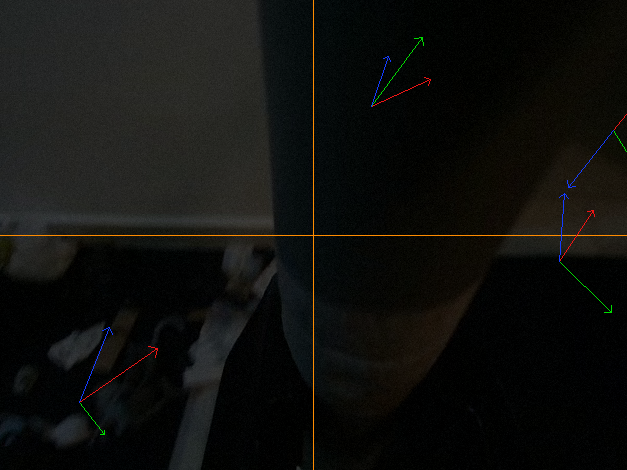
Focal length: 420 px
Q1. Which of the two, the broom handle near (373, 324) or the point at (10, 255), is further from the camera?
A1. the point at (10, 255)

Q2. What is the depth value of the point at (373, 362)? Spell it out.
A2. fifty-nine millimetres

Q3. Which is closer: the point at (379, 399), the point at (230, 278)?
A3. the point at (379, 399)

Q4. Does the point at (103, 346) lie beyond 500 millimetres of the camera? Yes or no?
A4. yes

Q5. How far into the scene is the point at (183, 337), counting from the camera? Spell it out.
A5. eight hundred ten millimetres

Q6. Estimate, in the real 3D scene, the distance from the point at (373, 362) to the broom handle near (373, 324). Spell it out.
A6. six millimetres

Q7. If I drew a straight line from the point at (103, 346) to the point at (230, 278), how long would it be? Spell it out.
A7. two hundred sixty-nine millimetres

